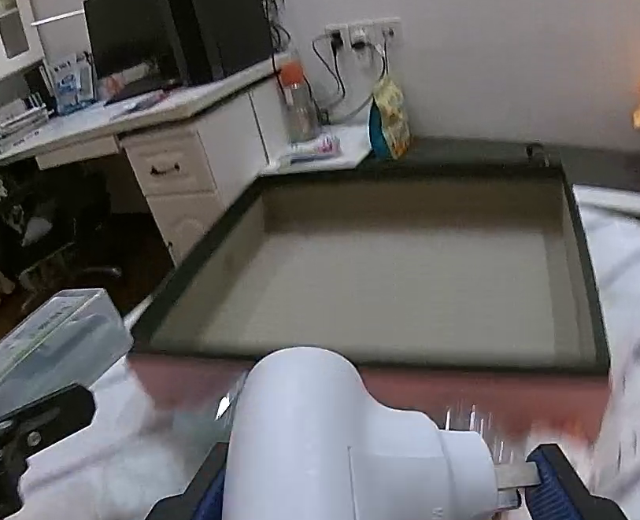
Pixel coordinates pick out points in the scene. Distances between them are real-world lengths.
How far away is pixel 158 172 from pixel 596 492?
52.43 inches

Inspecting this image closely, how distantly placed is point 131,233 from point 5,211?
0.838 m

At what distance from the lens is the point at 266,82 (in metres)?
1.408

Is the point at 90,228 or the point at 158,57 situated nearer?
the point at 158,57

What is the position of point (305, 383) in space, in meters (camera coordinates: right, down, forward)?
(-0.003, 0.023, 0.088)

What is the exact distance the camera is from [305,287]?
1.243 feet

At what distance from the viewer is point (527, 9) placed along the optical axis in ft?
3.670

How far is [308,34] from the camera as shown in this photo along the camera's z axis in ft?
4.799

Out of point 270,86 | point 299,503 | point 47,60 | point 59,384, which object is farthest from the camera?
point 47,60

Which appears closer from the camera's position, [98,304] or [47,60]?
[98,304]

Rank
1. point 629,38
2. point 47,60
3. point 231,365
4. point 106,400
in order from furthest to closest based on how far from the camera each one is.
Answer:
point 47,60
point 629,38
point 106,400
point 231,365

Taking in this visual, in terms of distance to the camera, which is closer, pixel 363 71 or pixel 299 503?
pixel 299 503

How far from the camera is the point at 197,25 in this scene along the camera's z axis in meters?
1.233

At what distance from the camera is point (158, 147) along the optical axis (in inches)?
49.71

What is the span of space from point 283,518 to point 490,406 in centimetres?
18.0

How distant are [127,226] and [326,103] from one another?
1392mm

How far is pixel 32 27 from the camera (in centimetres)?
196.2

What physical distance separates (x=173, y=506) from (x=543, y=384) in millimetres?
178

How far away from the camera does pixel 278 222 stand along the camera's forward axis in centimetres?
47.3

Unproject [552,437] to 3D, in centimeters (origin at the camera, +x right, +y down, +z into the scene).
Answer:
(11.0, 8.3, 20.1)

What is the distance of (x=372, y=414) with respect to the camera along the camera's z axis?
8.8 cm

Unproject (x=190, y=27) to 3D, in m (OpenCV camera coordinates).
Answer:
(-0.379, -0.665, 1.242)

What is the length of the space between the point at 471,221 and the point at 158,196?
1.152m
